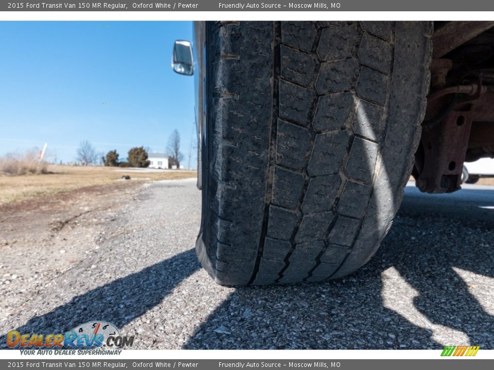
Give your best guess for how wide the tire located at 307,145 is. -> roughly 24.7 cm
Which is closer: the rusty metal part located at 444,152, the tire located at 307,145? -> the tire
